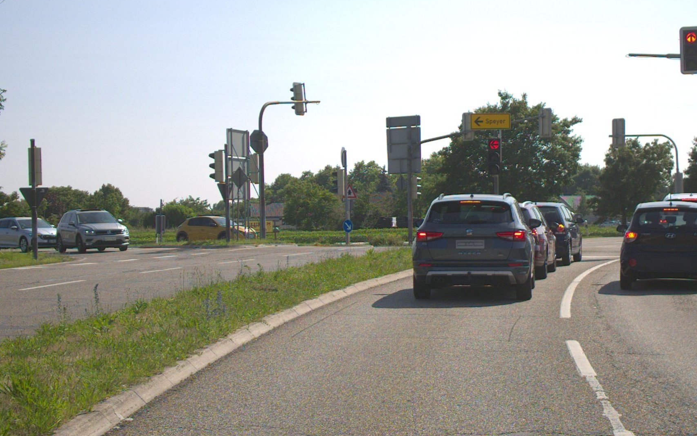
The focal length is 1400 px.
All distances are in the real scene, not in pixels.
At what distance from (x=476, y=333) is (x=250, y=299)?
12.4 feet

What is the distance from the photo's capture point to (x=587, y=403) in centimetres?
1035

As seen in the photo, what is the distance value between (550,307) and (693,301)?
2.48 metres

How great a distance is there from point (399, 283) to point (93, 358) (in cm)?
1375

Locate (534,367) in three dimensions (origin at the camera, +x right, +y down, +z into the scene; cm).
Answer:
(168, 133, 1261)

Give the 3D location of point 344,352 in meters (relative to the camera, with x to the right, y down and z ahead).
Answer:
(-0.04, 1.30, 13.70)

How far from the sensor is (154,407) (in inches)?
394

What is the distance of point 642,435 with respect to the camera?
8.89 m

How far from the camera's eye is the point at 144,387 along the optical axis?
1040cm

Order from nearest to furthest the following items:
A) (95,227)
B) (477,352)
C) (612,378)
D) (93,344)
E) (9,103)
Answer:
1. (612,378)
2. (93,344)
3. (477,352)
4. (9,103)
5. (95,227)

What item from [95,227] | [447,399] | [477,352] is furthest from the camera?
[95,227]

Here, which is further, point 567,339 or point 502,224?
point 502,224

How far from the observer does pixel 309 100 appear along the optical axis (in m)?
58.1

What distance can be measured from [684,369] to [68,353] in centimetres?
539

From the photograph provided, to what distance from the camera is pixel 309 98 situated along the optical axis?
57959 mm

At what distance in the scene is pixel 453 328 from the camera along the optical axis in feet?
52.9

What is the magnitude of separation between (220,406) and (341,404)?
2.88 feet

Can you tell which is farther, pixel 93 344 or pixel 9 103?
pixel 9 103

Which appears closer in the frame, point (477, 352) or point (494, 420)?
point (494, 420)

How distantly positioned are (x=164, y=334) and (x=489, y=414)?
170 inches

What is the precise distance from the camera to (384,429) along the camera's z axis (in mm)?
9147

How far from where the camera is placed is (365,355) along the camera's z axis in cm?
1344

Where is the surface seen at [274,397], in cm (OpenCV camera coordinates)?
(-56, 135, 1064)
